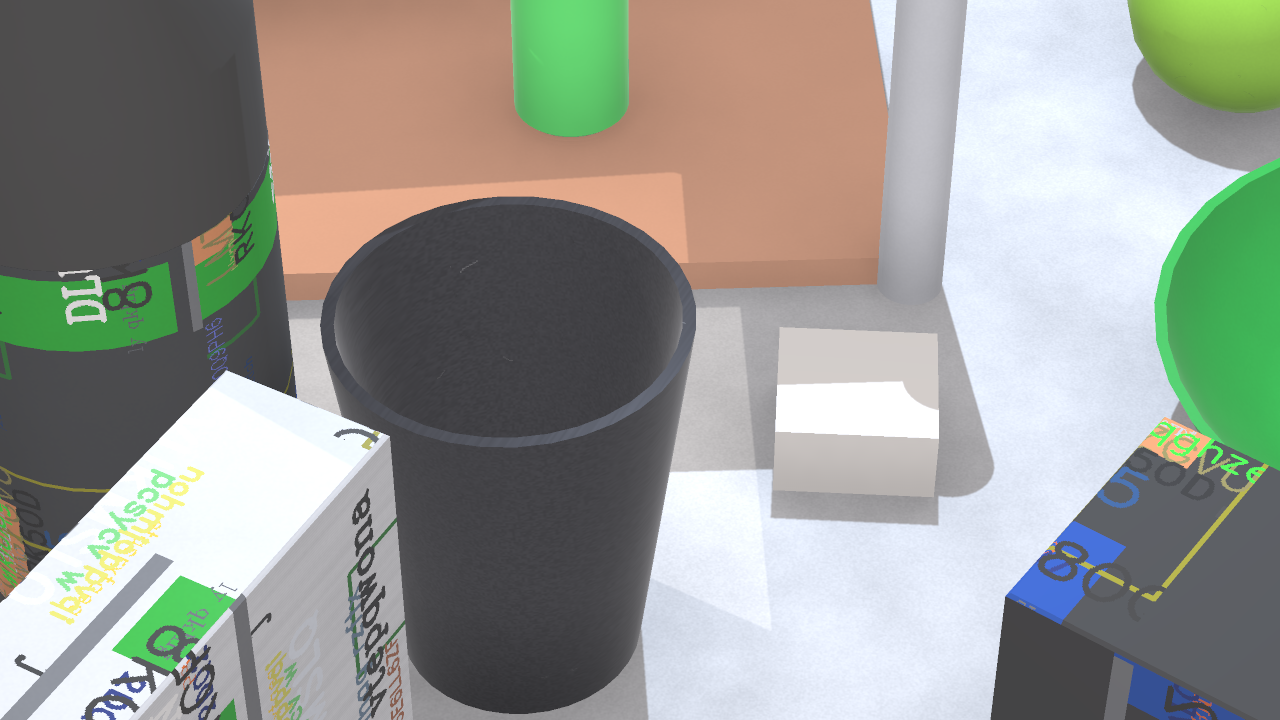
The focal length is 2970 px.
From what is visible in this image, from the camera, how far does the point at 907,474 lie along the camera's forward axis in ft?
2.46

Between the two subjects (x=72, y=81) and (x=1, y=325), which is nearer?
(x=72, y=81)

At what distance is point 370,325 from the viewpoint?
68.0 centimetres

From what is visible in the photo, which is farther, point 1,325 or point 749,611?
point 749,611

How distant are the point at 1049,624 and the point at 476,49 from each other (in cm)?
32.4

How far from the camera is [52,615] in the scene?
19.86 inches

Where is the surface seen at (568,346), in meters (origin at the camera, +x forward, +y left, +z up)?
(0.705, 0.017, 0.003)

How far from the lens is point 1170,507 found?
2.121 ft

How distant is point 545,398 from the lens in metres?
0.72

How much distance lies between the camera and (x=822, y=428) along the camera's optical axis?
0.74 m

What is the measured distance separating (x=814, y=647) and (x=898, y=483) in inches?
2.23

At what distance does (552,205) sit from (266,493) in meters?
0.18

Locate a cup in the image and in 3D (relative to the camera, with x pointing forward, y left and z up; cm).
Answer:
(518,360), at (71.0, 2.9, 0.0)

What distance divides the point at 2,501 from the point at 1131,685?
246 millimetres

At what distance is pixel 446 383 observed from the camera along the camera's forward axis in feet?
2.32

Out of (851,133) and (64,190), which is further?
(851,133)

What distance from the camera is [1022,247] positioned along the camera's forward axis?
82.8 centimetres

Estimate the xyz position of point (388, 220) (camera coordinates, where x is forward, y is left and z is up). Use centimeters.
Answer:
(82.2, 7.0, 3.9)
